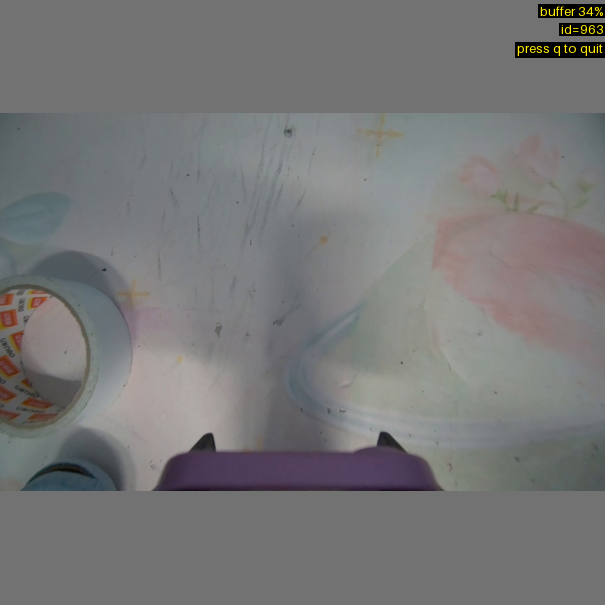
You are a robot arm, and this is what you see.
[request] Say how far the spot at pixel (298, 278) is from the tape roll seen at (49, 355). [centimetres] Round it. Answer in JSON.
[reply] {"result_cm": 19}
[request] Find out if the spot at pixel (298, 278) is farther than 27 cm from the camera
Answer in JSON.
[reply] {"result": false}
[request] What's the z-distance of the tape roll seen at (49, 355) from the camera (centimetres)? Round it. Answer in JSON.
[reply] {"result_cm": 15}
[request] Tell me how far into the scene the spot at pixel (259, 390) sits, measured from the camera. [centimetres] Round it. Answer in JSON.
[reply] {"result_cm": 15}
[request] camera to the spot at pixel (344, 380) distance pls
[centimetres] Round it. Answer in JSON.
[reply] {"result_cm": 14}
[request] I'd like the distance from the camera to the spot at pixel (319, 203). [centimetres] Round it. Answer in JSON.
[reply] {"result_cm": 15}
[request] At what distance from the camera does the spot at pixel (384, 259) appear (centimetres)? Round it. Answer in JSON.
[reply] {"result_cm": 14}
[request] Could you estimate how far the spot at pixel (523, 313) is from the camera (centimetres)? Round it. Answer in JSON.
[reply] {"result_cm": 14}
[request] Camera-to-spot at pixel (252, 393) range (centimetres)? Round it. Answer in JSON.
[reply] {"result_cm": 15}
